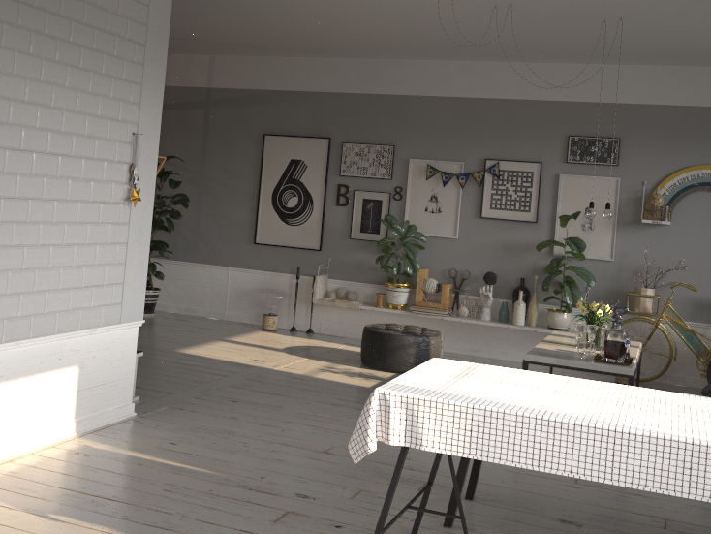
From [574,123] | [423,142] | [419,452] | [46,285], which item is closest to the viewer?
[46,285]

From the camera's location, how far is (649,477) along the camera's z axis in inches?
110

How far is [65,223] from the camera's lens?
4.64m

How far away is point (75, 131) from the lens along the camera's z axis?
181 inches

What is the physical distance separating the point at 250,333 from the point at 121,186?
4104 mm

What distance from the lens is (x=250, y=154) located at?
9625 mm

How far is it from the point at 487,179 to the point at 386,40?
5.86 feet

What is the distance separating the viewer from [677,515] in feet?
14.6

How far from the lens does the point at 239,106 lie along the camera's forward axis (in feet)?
31.6

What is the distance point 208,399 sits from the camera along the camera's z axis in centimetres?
604

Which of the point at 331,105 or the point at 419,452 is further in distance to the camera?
the point at 331,105

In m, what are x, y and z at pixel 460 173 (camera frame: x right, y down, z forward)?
(1.08, -0.95, 8.73)

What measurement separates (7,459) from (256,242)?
5.35m

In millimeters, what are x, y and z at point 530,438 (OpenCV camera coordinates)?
(583, 568, 2916)

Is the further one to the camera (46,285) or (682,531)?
(46,285)

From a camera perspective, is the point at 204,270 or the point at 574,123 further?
the point at 204,270

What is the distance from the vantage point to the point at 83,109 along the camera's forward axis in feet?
15.2

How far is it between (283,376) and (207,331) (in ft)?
6.80

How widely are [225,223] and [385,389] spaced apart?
22.6ft

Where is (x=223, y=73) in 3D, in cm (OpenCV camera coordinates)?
(-152, -222, 971)

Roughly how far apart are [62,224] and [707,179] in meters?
5.90

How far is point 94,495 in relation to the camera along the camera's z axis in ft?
13.3

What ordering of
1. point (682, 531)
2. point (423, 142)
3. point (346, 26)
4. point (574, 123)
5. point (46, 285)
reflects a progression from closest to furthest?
point (682, 531), point (46, 285), point (346, 26), point (574, 123), point (423, 142)
